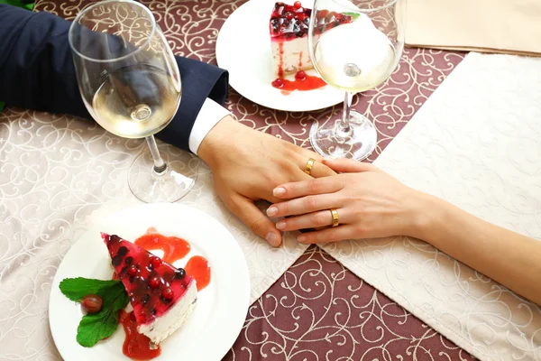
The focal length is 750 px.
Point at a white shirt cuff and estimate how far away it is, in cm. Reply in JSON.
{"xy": [206, 123], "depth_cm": 88.1}
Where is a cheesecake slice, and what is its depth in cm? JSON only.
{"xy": [152, 289], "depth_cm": 73.7}
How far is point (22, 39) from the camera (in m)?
0.896
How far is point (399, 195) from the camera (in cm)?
81.3
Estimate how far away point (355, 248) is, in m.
0.805
